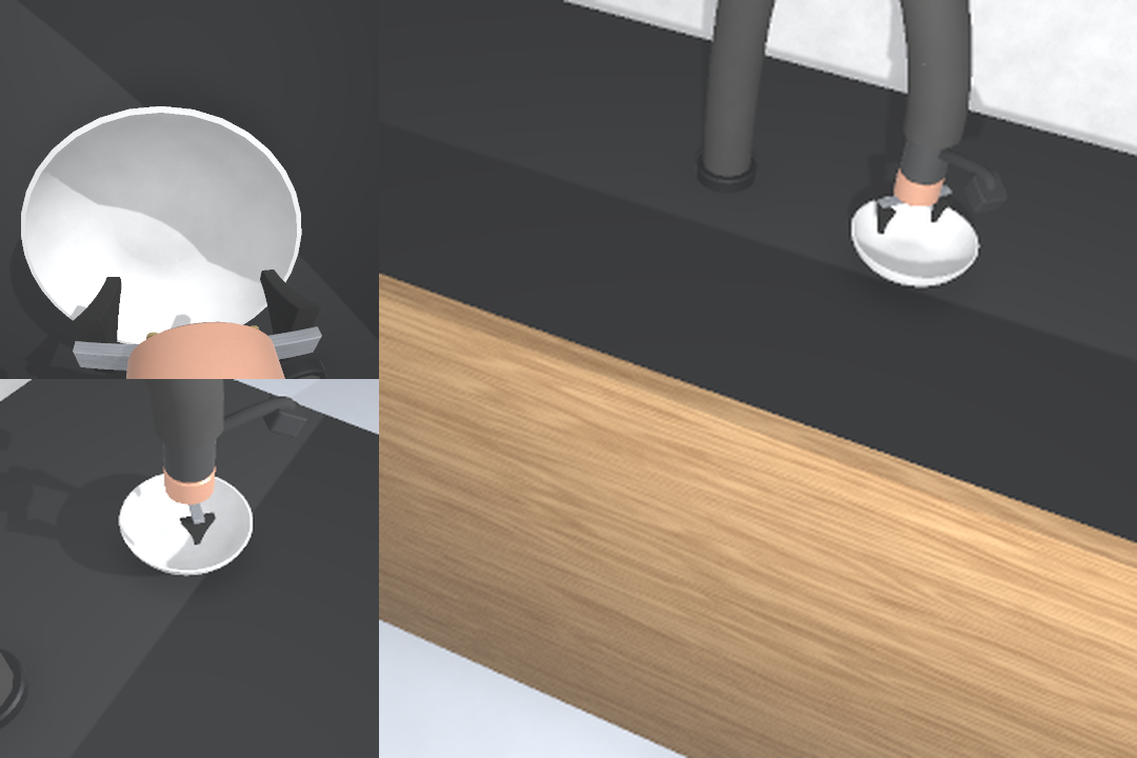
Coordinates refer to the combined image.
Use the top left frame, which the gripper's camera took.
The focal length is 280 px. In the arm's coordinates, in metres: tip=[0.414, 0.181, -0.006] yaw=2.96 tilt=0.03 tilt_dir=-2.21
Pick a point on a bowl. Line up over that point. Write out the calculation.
Bowl: pixel (160, 219)
Spot straight below the gripper: (184, 224)
Offset right in the image ≈ -0.016 m
Offset up in the image ≈ 0.005 m
Image right, in the arm's axes = (cos(yaw), sin(yaw)) = (cos(2.96), sin(2.96)) = (-0.984, 0.181)
Image up, in the arm's axes = (-sin(yaw), cos(yaw)) = (-0.181, -0.984)
Move = offset right × image right + offset up × image up = -0.016 × (-0.984, 0.181) + 0.005 × (-0.181, -0.984) = (0.015, -0.008) m
Goal = tip + move = (0.414, 0.181) + (0.015, -0.008) = (0.429, 0.173) m
Distance to move = √(0.015² + (-0.008)²) = 0.017 m
Lined up to begin with (within 0.02 m)? 0.017 < 0.02, so yes
